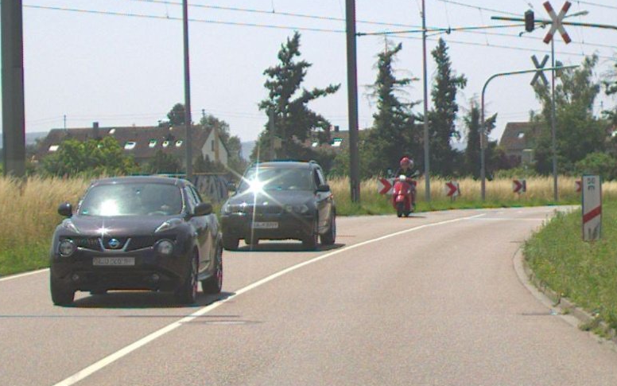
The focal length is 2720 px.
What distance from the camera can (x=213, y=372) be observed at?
22.4 meters

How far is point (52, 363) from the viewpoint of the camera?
922 inches

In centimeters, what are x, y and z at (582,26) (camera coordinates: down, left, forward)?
(-477, -793, 7875)

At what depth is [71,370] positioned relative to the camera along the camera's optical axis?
22.5 metres

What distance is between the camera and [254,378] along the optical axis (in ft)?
71.0

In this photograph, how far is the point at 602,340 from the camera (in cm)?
2657

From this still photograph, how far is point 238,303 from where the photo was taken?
3367 cm

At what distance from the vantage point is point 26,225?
1930 inches

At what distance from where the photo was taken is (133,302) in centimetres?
3387

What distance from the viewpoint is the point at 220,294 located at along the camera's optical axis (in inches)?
1341
